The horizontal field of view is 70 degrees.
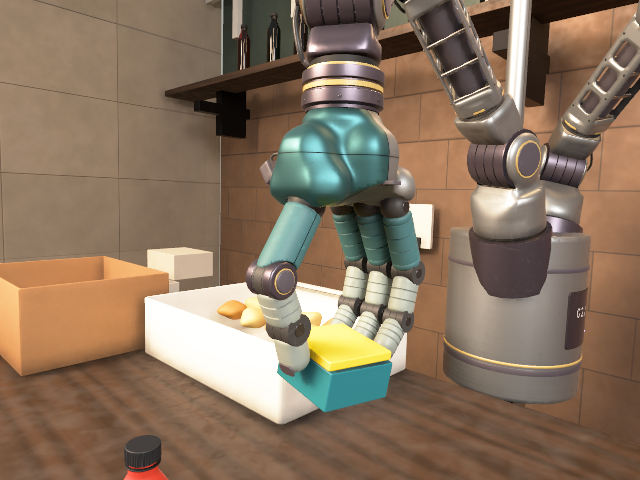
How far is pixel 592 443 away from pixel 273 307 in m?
0.731

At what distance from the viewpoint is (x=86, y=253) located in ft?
8.796

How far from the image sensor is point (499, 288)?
1093mm

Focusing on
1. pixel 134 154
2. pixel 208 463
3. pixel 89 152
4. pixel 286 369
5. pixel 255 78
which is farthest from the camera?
pixel 134 154

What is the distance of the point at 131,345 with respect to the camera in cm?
121.1

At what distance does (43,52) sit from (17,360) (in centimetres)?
204.0

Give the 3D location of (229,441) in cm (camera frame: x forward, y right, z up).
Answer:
(79.1, -15.6, -34.7)

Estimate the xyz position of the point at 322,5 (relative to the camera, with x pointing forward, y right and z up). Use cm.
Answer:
(43.4, 0.2, 22.2)

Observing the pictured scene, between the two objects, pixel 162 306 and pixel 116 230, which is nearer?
pixel 162 306

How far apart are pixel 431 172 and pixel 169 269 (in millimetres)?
1220

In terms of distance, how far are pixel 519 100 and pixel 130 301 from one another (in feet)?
3.759

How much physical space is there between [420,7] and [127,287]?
94.3cm

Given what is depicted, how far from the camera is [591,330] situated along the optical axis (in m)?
1.685

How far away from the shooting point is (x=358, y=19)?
43.6 cm

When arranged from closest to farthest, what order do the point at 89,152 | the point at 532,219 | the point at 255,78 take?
the point at 532,219, the point at 255,78, the point at 89,152

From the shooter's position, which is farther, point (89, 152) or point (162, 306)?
point (89, 152)

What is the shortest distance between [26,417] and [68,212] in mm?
2006

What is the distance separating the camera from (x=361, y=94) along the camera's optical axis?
16.97 inches

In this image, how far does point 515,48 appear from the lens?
3.916 ft

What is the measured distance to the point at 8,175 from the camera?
237.0 centimetres

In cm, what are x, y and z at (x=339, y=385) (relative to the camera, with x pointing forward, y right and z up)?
(43.5, 1.8, -13.8)

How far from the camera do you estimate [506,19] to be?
1540 millimetres

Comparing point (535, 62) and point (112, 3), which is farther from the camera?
point (112, 3)
